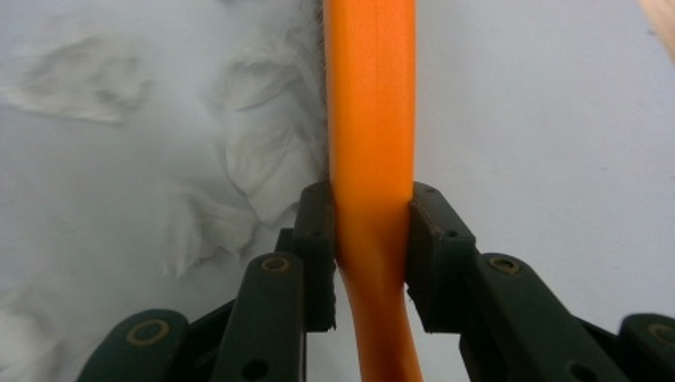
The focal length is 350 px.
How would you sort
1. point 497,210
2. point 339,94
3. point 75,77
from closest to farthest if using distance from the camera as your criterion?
1. point 339,94
2. point 75,77
3. point 497,210

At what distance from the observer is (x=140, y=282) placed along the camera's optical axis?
0.147 meters

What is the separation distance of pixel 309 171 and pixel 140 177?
7.2 centimetres

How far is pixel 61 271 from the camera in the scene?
141 mm

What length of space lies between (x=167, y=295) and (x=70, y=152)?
0.071m

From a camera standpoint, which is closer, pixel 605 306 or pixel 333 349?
pixel 333 349

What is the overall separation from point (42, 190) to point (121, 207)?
30mm

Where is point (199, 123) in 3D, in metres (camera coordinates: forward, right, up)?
(0.150, -0.059, 0.029)

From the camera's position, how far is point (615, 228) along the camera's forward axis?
191mm

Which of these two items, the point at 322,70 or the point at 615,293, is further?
the point at 615,293

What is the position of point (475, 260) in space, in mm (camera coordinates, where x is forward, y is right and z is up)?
(74, 30, -15)

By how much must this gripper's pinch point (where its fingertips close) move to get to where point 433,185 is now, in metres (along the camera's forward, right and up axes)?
(0.058, 0.039, 0.009)

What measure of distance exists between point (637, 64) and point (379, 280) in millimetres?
207

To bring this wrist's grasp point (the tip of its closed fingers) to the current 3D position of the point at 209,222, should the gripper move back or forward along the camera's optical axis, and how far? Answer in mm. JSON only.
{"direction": "forward", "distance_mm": 38}

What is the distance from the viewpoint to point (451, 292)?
77 millimetres

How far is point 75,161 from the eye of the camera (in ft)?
0.463

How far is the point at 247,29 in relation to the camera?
5.99 inches

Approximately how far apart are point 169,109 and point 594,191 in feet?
0.721

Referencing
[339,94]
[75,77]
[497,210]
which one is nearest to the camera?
[339,94]

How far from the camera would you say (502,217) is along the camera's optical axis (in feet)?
0.584

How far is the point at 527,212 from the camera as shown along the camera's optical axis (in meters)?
0.181

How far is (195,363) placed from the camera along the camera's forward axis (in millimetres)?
62

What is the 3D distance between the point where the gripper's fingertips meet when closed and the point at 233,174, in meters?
0.069

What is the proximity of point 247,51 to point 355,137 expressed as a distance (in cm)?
9.2

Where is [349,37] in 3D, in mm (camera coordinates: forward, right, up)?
(82, 3, 37)

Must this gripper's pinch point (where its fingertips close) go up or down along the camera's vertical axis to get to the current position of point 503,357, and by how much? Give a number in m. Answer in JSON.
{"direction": "down", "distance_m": 0.020}
